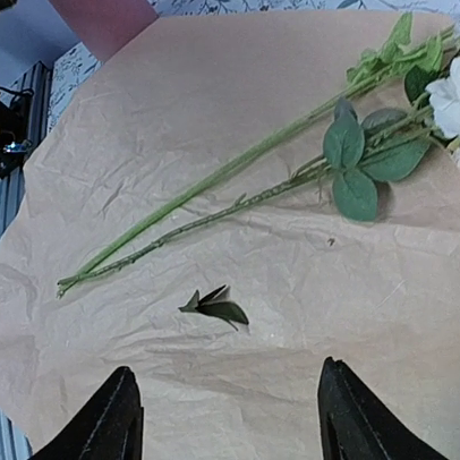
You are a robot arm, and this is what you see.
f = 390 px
Which way should the green leaf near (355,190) slide to reach the nearer side edge of the photo, left or right? right
In an unaltered print of this photo, which half, left or right, should you tell a friend to check for the green leaf? right
